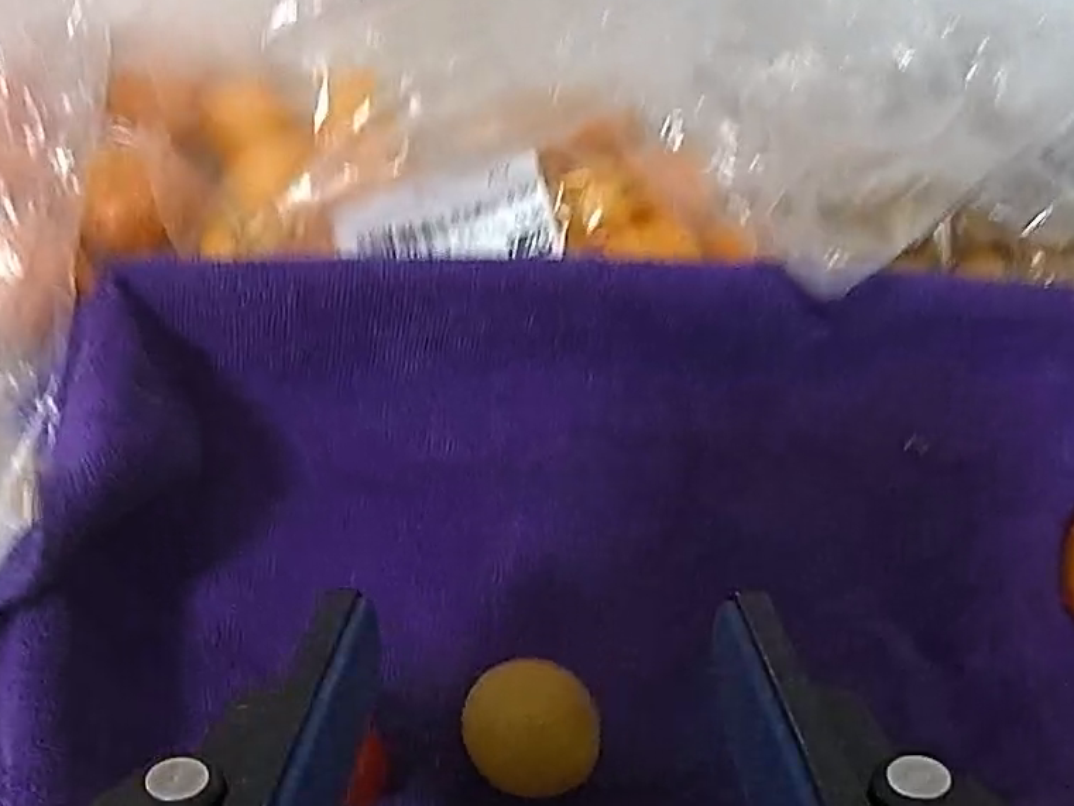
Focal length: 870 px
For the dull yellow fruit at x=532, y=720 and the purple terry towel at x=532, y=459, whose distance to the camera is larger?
From the camera's viewpoint, the farther of the dull yellow fruit at x=532, y=720 and the purple terry towel at x=532, y=459 is the purple terry towel.
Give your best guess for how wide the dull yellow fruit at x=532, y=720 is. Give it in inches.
The dull yellow fruit at x=532, y=720 is roughly 1.0 inches across.
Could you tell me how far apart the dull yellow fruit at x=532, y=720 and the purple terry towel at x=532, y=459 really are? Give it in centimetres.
The straight-line distance between the dull yellow fruit at x=532, y=720 and the purple terry towel at x=532, y=459 is 7.5 centimetres.
